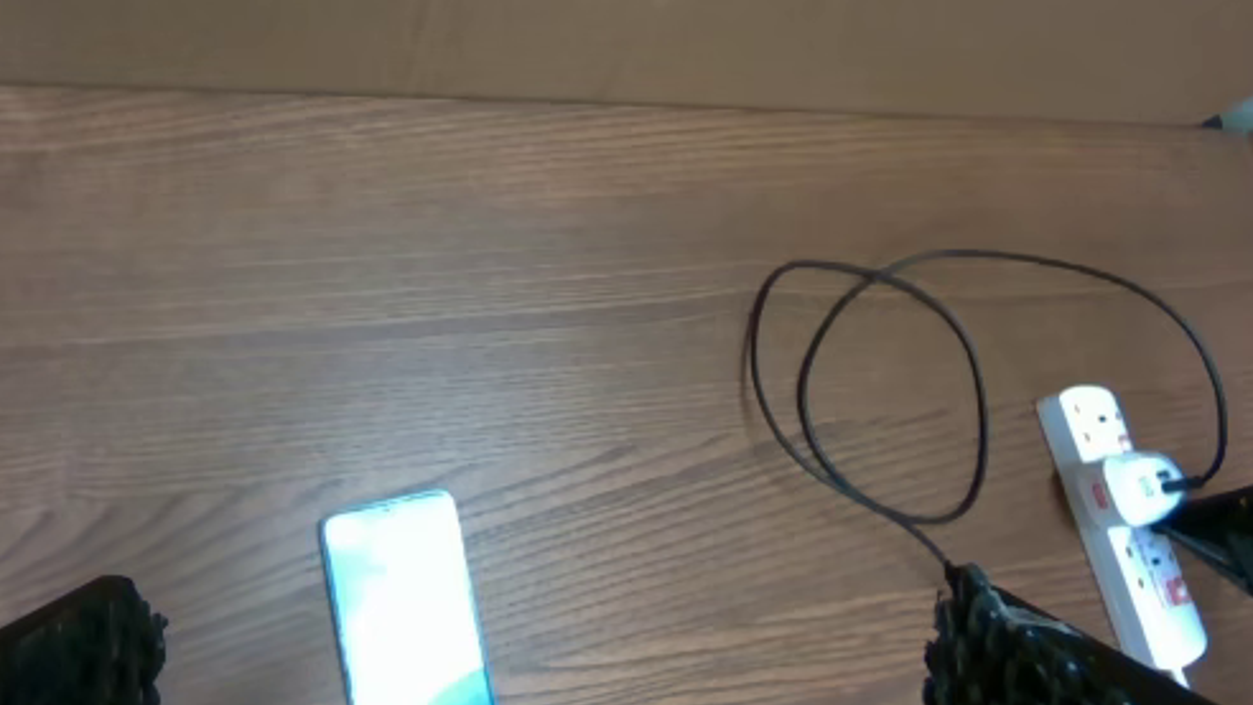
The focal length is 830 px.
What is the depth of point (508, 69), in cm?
56.4
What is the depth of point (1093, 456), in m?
0.63
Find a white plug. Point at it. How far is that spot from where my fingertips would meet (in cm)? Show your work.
Where the fingertips would meet: pixel (544, 620), depth ≈ 9.5 cm
White plug: pixel (1114, 477), depth ≈ 59.1 cm
Forward = object depth - fingertip depth = 59.1 - 9.5 = 49.6 cm
Right of the fingertips ≈ 40.5 cm
Down from the fingertips ≈ 7.4 cm
Distance = √(forward² + right² + down²) = √(49.6² + 40.5² + 7.4²) = 64.5 cm
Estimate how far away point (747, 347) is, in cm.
59.1
